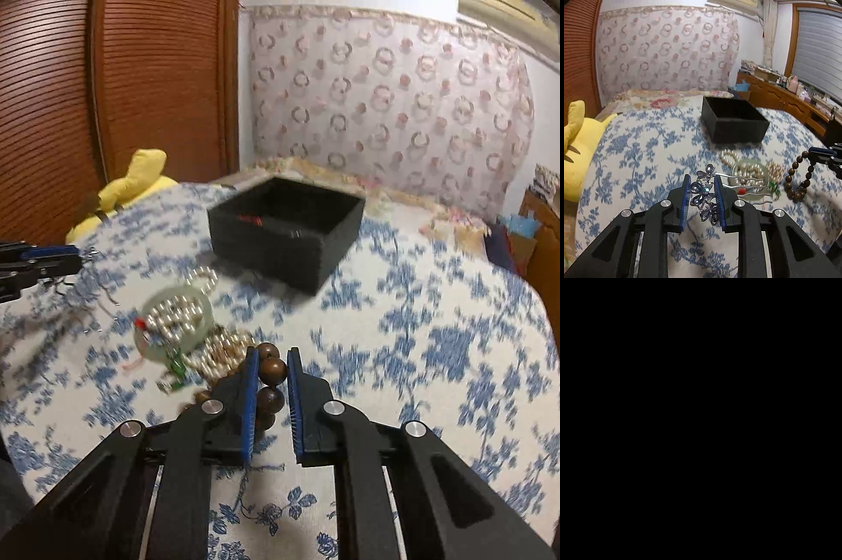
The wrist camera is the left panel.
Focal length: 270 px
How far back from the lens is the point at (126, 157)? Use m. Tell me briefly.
0.794 m from the camera.
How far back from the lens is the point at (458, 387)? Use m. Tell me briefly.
0.166 m from the camera.
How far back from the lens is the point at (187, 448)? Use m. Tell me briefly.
0.058 m from the camera.
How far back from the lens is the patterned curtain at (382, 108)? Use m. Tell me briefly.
1.575 m from the camera.
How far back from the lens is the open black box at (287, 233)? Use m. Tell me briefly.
0.220 m from the camera.
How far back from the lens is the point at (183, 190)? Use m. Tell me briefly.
0.456 m from the camera.
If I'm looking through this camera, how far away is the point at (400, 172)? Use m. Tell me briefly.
Estimated at 1.807 m.
